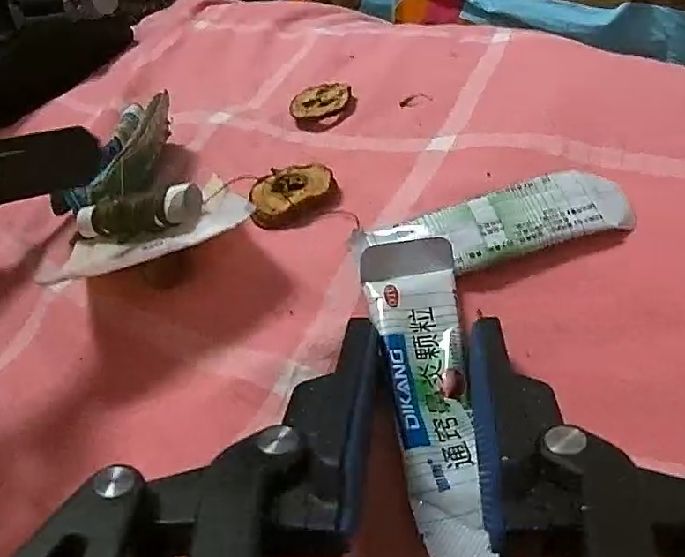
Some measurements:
- Please tell me the depth of the white DIKANG sachet at column 438, row 409 as seen from the camera. Tell me briefly.
- Somewhere near 11.1 cm.
- Camera-to-point column 475, row 497 range? Tell me briefly.
- Its depth is about 10.1 cm.
- Estimate the camera's range to point column 226, row 26. Tell me briefly.
- About 33.1 cm from the camera.
- Check if point column 162, row 230 is closer to camera than point column 598, row 538.
- No.
- Seen from the camera, which is farther off, point column 523, row 110 or point column 273, row 479? Tell me briefly.
- Point column 523, row 110, I'd say.
- How far does point column 597, row 89 lie from the point of view of this shot? Tell me briefly.
- Roughly 19.3 cm from the viewpoint.
- From the white DIKANG sachet at column 438, row 409, how far is point column 226, row 26? Tell me briefly.
- Best guess: 31.0 cm.
